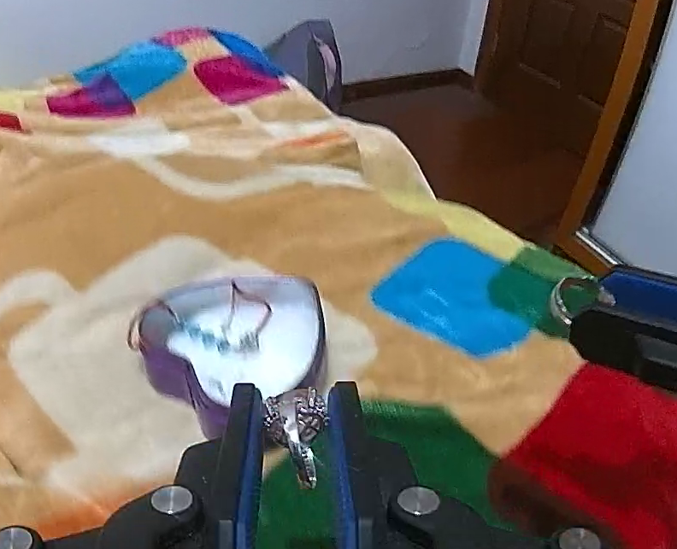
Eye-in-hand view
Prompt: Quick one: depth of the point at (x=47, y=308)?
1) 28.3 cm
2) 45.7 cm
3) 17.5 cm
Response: 1) 28.3 cm

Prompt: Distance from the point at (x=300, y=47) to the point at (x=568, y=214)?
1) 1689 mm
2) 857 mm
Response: 2) 857 mm

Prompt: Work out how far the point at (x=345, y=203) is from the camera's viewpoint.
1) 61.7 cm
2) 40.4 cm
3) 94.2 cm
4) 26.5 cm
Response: 2) 40.4 cm

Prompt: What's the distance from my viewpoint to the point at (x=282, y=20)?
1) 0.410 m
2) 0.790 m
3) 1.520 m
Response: 3) 1.520 m

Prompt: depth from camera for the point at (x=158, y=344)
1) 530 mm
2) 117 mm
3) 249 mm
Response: 3) 249 mm

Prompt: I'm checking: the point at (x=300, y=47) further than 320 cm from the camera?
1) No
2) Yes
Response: 1) No

